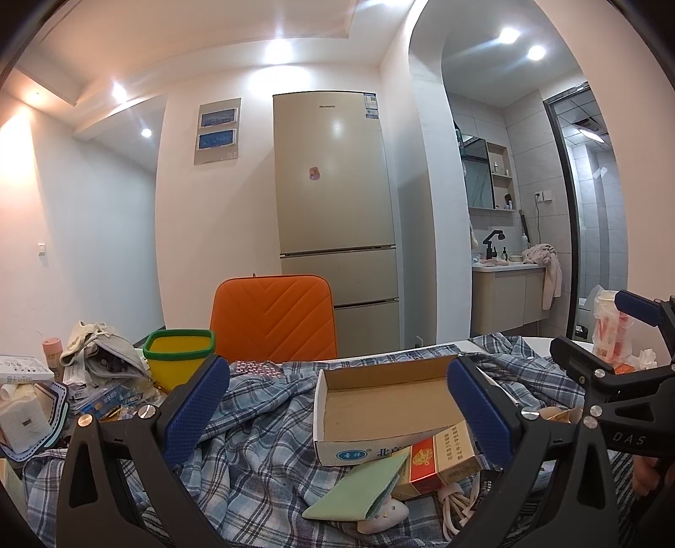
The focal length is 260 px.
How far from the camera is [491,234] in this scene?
1.615m

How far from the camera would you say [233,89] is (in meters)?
1.398

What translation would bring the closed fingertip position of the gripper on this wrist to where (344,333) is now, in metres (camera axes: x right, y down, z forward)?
(0.038, 0.200, 1.028)

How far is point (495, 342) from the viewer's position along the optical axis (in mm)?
486

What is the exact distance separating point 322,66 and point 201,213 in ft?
4.665

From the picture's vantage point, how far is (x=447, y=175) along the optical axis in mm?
1240

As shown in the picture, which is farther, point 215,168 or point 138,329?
point 138,329

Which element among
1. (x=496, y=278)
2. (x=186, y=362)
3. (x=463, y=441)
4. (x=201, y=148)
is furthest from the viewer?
(x=201, y=148)

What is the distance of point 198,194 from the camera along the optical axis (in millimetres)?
1466

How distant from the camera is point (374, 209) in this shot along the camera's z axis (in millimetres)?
1130

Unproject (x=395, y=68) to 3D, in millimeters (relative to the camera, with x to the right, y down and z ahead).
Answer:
(400, -1444, 1283)

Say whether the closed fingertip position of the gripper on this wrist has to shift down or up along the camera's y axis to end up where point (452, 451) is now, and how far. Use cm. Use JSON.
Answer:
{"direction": "down", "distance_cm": 11.2}

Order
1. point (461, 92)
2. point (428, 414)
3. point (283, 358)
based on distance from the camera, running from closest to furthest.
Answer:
point (428, 414)
point (283, 358)
point (461, 92)

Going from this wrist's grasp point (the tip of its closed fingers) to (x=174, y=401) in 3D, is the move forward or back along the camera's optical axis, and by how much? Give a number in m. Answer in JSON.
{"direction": "back", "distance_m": 0.063}

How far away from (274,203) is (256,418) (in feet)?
4.721

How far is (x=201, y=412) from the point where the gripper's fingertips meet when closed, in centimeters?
7.4

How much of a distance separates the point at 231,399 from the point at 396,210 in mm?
1604

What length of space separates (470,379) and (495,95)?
2.598 m

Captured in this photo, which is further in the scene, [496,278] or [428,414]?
[496,278]

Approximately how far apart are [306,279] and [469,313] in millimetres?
1102

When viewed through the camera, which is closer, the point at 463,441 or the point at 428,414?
the point at 463,441

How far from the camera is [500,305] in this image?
1356 mm

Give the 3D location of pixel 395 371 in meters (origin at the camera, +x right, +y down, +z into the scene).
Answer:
(0.099, 0.150, 0.405)

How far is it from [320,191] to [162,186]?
121.2 centimetres

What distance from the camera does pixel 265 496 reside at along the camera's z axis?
0.596 ft

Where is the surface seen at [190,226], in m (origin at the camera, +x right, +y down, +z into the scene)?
(-0.957, -0.359, 1.482)

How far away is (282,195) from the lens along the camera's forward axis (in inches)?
41.99
